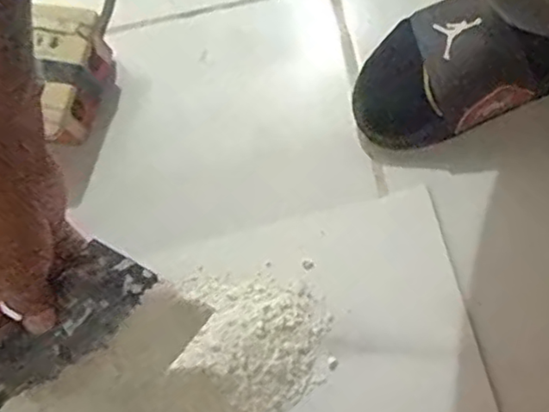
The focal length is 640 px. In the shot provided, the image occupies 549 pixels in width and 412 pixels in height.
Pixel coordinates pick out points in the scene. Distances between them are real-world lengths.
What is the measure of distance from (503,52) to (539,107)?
0.225 ft

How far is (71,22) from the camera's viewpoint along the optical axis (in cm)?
57.7

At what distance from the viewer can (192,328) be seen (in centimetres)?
44.3

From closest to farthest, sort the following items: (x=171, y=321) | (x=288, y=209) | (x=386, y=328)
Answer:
(x=171, y=321) < (x=386, y=328) < (x=288, y=209)

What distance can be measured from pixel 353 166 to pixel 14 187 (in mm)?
264

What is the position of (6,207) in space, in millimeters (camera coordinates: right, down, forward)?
(-143, 1, 387)

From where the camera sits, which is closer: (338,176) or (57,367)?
(57,367)

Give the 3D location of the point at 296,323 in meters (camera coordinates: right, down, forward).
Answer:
(0.019, 0.089, 0.490)

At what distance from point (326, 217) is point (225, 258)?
0.09m

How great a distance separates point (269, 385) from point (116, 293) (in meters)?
0.12

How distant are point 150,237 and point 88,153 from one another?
108mm

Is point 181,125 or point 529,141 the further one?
point 181,125

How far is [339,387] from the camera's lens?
473 millimetres

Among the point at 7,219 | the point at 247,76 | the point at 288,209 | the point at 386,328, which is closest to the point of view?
the point at 7,219

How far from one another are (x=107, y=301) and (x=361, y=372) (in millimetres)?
185

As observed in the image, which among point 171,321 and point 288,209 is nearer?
point 171,321

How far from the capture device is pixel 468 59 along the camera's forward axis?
0.49 metres

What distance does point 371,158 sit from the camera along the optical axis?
1.767 feet

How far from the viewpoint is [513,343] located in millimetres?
456

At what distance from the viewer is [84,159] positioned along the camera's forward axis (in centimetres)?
59.6

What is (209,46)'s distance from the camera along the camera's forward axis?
609 millimetres

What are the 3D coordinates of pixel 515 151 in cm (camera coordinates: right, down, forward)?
(20.2, -4.6, 51.0)

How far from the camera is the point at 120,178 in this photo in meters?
0.57
